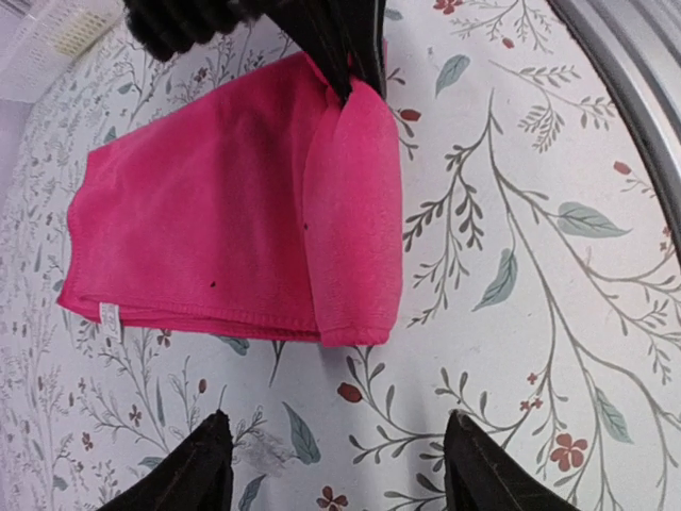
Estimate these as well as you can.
Operator: In end-effector terms, how much left/right and up/down until the tool tip points at the bright pink cloth towel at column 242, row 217 (centimetres)?
Robot: Correction is 5 cm left and 2 cm up.
Operator: how far do I still have to push forward to be even with the bright pink cloth towel
(in centimetres)
Robot: 11 cm ahead.
